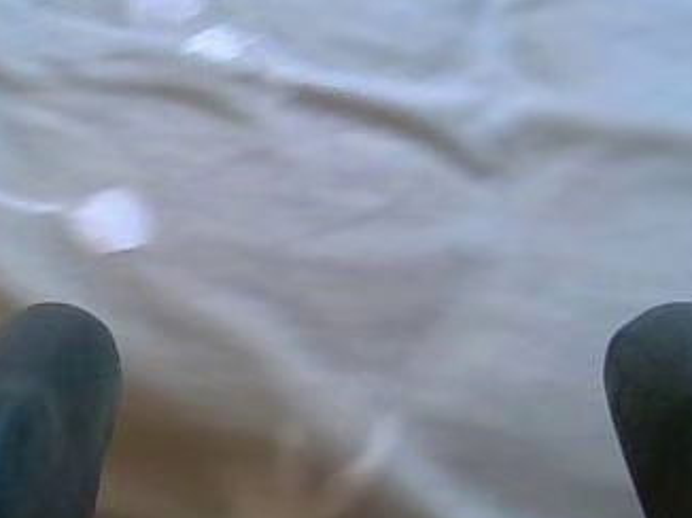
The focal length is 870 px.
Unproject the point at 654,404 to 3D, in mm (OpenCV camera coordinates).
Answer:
(33, 16, 92)

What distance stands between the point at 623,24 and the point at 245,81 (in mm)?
126

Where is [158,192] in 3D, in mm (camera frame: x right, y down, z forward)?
(-56, -19, 250)

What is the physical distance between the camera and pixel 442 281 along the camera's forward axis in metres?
0.255

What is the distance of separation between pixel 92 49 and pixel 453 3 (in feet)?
0.378

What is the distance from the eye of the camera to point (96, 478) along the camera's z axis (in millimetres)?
91

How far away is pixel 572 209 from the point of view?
0.872 ft

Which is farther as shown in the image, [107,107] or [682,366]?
[107,107]

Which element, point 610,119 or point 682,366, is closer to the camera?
point 682,366

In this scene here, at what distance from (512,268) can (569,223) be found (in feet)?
0.078

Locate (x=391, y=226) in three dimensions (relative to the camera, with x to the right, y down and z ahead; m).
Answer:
(0.013, -0.009, 0.257)

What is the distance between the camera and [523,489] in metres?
0.249

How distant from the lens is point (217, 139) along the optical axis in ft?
0.843

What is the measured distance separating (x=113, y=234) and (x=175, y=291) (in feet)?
0.081

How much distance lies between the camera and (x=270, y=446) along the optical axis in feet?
0.805

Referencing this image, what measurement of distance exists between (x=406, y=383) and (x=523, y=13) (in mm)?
127

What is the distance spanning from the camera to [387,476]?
0.812ft

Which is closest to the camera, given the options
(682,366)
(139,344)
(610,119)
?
(682,366)

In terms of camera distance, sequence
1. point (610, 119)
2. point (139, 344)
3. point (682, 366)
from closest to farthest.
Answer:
point (682, 366)
point (139, 344)
point (610, 119)

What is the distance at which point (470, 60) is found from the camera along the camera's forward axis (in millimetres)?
276

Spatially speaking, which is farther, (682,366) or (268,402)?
(268,402)

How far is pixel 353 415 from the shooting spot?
9.65 inches

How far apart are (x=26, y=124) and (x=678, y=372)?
21.4 centimetres
